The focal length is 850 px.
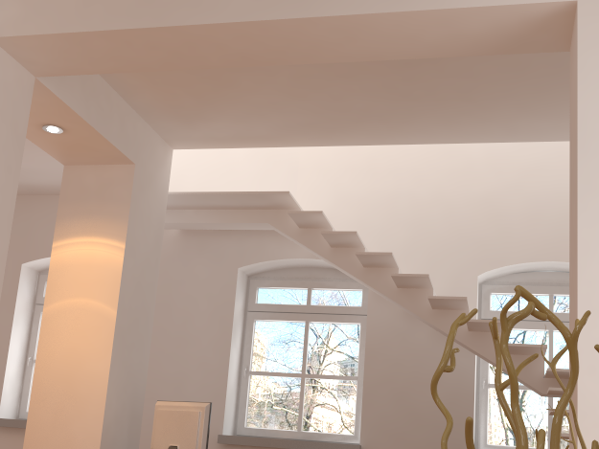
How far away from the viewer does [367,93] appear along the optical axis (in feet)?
20.1

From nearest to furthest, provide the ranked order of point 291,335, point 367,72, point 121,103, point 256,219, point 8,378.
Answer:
point 367,72
point 121,103
point 256,219
point 8,378
point 291,335

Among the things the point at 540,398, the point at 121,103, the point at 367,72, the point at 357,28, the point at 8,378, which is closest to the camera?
the point at 357,28

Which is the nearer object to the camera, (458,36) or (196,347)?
(458,36)

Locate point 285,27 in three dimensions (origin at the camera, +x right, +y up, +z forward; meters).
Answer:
(-0.08, 1.03, 4.50)

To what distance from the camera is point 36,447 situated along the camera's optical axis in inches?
245

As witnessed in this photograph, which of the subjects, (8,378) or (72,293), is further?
(8,378)

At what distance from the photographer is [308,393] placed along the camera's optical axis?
993 centimetres

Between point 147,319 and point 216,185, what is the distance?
2.13m

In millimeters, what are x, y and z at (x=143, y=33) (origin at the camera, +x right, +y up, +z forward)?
(-852, 1042, 4662)

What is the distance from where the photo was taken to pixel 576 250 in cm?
380

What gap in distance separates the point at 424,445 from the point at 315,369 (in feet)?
8.92

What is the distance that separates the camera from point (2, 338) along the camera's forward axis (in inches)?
343

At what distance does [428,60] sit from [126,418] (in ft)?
11.5

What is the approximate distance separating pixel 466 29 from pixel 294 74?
1.75 metres

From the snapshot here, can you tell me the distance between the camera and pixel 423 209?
808 centimetres

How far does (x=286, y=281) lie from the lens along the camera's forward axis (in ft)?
28.0

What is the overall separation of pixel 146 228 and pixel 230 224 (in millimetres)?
1083

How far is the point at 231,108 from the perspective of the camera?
6549 millimetres

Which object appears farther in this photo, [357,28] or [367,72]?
[367,72]

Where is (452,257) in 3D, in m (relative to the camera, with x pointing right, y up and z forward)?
(1.41, -0.30, 7.88)

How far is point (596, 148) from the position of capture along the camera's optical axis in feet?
12.7

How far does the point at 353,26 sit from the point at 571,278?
65.9 inches
